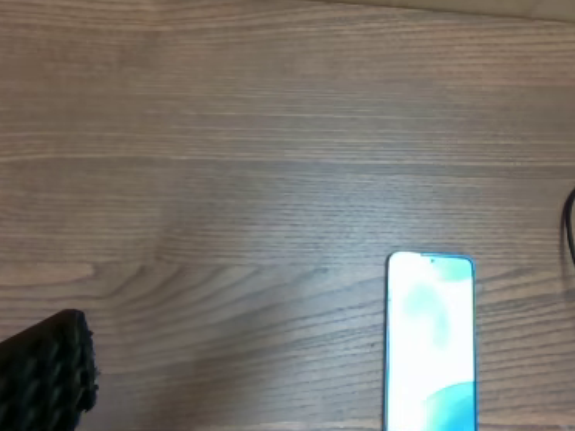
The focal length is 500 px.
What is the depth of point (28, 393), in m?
0.075
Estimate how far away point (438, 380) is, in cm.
40.6
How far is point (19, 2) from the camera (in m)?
0.447
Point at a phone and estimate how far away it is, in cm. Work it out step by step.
Pixel: (432, 391)
Opposite edges: (385, 344), (475, 344)
Apparent size = 475 - 385 = 90 px
Physical size ≈ 7.6 cm
Depth = focal length * physical size / apparent size = 500 * 7.6 / 90 = 42.2 cm
